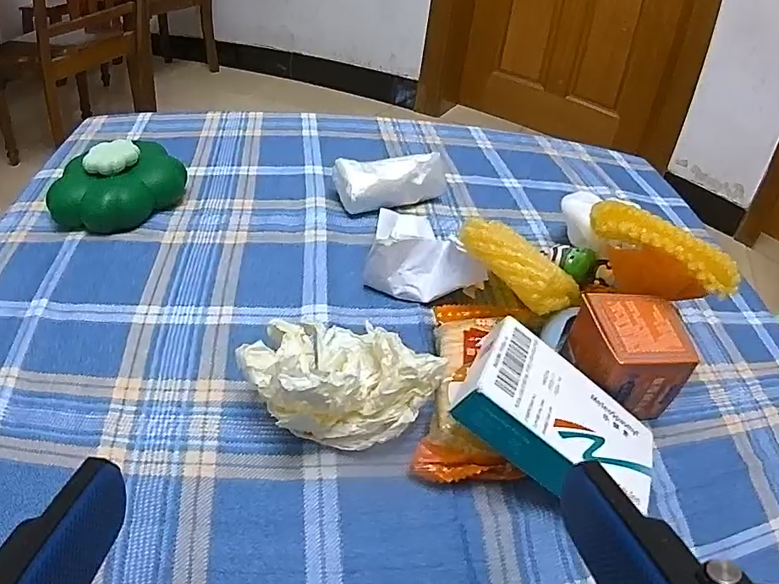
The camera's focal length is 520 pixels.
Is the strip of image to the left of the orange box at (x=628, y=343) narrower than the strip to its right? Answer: No
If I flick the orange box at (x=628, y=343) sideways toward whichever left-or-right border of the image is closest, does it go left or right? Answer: Right
